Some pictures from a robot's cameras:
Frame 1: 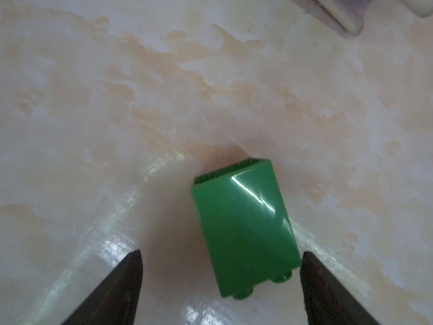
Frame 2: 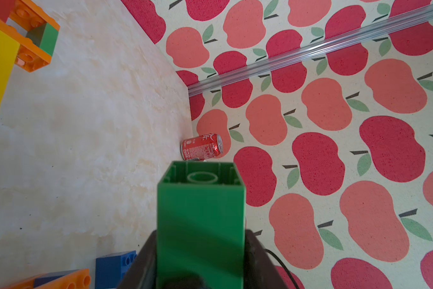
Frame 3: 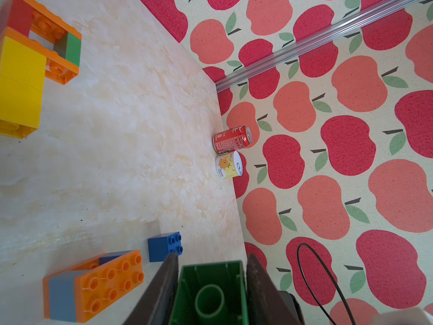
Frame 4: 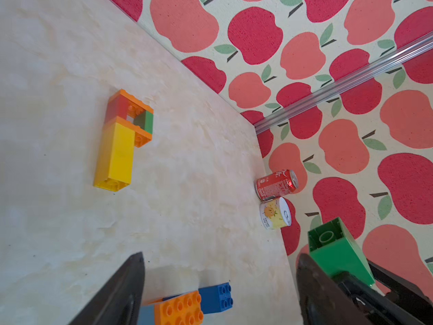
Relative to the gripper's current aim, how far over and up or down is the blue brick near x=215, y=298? Left: 0.6 cm, down: 27.0 cm.
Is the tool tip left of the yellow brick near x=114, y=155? No.
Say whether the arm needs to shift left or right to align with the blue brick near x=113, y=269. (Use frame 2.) Left.
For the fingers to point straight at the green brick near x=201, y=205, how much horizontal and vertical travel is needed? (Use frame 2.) Left: 0.1 cm, up: 2.7 cm.
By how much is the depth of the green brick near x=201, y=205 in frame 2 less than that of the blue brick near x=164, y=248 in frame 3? 20.3 cm.
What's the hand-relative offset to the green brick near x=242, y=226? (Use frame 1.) Right: 0.8 cm, up: 2.1 cm, back: 0.2 cm.
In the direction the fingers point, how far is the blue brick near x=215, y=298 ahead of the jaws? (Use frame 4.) 13.8 cm.
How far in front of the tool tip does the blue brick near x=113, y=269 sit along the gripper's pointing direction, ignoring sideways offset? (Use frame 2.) 9.1 cm.
